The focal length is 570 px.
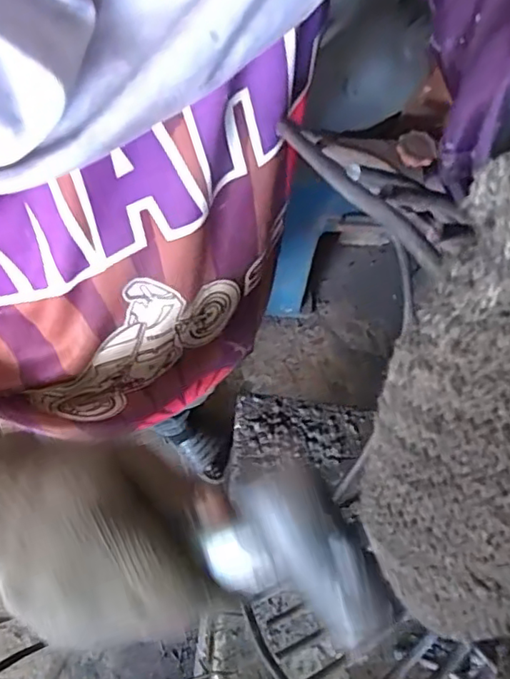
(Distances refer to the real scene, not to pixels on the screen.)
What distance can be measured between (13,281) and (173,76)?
0.122 m

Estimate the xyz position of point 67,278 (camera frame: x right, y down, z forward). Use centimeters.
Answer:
(-8.5, -2.5, 24.8)

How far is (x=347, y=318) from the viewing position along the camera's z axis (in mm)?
1482

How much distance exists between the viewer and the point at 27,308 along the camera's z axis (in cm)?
25.8

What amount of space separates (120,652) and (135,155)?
1109mm

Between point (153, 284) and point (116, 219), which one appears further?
point (153, 284)

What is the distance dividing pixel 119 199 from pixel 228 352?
0.144 m

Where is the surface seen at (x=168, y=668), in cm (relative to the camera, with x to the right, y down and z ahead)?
(-17.6, 67.3, 105.4)

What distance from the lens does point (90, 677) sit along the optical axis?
1023mm

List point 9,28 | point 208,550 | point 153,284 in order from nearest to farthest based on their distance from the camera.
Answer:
point 9,28 < point 208,550 < point 153,284

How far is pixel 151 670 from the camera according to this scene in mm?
1045

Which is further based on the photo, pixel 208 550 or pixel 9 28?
pixel 208 550

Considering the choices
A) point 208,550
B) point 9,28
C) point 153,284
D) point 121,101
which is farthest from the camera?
point 153,284

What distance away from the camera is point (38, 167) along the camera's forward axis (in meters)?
0.176

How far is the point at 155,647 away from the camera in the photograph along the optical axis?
42.16 inches

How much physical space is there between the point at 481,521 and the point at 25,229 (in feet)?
0.668

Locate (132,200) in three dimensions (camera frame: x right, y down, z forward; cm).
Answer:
(-5.3, -5.4, 24.0)

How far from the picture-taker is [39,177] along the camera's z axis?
0.178m

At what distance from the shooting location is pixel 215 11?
0.172 m

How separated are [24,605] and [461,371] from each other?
21.0cm

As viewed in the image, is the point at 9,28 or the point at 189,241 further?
the point at 189,241

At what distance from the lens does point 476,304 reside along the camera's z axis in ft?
0.392

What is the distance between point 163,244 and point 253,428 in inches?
6.39
